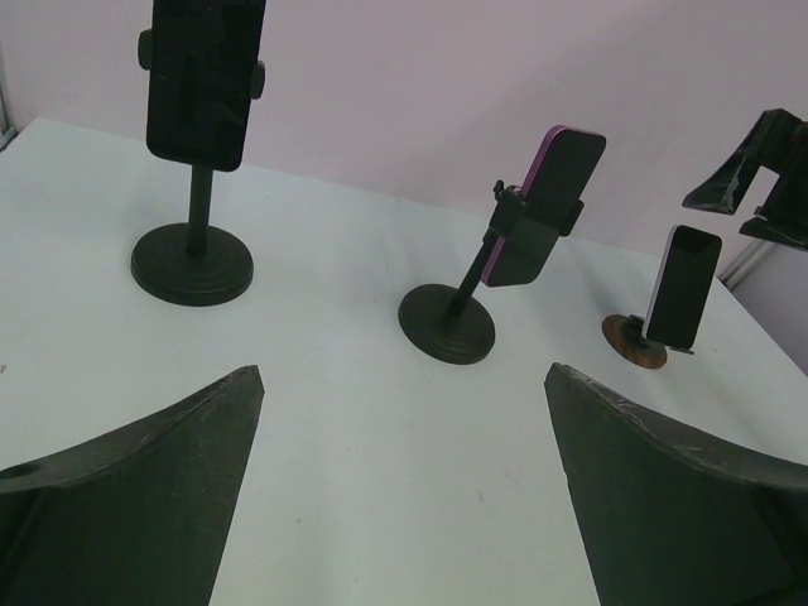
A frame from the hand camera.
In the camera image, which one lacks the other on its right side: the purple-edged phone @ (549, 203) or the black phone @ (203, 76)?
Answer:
the purple-edged phone
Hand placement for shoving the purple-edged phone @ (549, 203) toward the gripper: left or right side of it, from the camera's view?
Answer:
right
